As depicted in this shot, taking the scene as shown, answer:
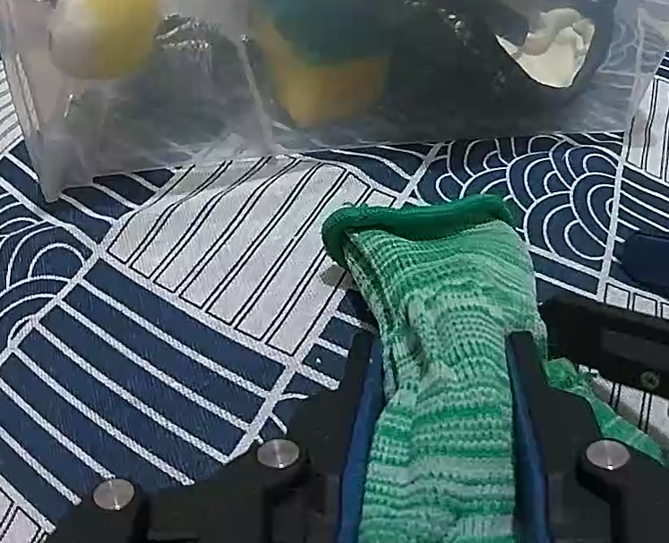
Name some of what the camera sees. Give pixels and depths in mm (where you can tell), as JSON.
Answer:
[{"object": "green knitted glove", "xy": [445, 360], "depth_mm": 101}, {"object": "clear plastic bin", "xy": [338, 64]}, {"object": "blue-and-white patterned cloth", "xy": [42, 279], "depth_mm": 155}]

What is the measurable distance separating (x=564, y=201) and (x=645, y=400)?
0.082 m

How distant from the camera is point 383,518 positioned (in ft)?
0.272

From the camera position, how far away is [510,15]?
161 millimetres

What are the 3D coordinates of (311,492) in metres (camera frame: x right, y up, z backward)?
(-0.005, -0.033, -0.079)

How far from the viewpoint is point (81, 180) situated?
178 mm

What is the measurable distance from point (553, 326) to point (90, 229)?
0.466 ft

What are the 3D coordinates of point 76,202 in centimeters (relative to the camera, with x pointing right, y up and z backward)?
(-9.0, 2.1, -17.5)

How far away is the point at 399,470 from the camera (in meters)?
0.088

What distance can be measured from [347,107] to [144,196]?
7.6 cm

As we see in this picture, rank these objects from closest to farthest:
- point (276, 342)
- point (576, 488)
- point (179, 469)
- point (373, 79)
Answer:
point (576, 488), point (179, 469), point (276, 342), point (373, 79)

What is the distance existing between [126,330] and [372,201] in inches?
3.50

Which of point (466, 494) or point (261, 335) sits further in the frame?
point (261, 335)

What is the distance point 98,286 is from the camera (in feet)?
0.511

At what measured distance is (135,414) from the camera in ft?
0.433

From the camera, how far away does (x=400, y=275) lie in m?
0.125

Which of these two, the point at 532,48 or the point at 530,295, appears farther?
the point at 532,48

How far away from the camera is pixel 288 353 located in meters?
0.145
